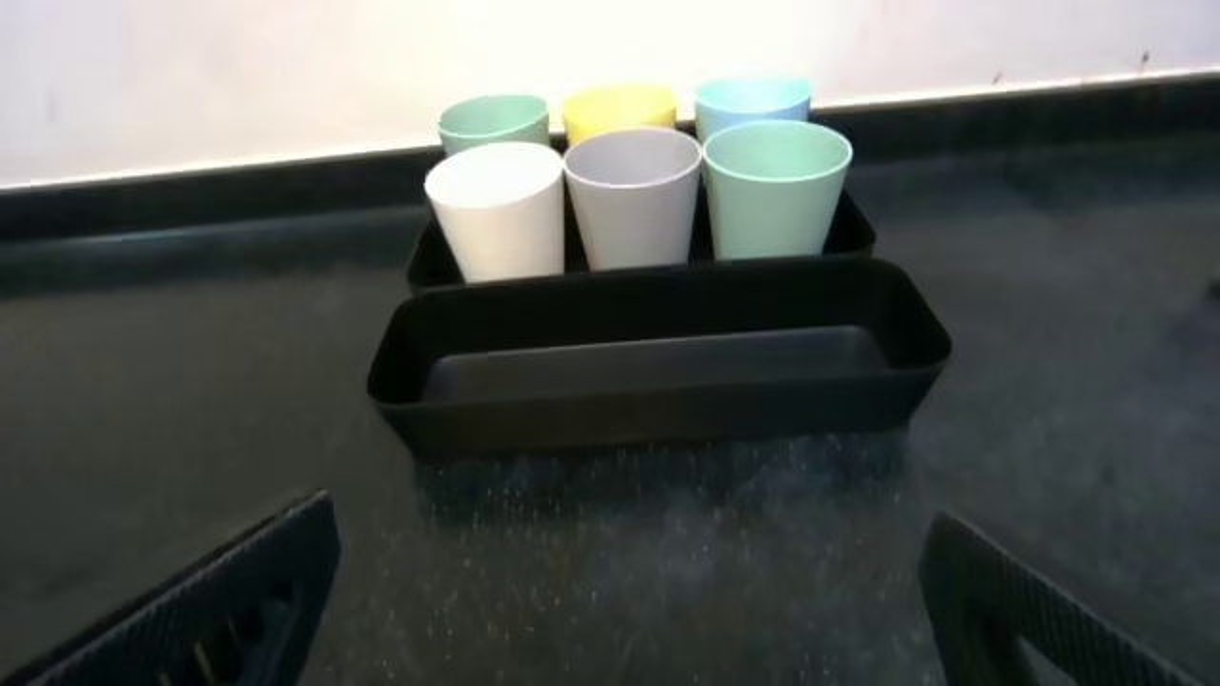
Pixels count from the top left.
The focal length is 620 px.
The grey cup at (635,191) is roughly 6.5 centimeters across.
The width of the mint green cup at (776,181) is 6.5 centimeters.
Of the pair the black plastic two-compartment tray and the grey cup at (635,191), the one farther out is the grey cup.
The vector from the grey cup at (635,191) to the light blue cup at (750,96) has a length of 16.0 centimeters.
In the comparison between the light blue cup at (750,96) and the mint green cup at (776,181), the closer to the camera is the mint green cup.
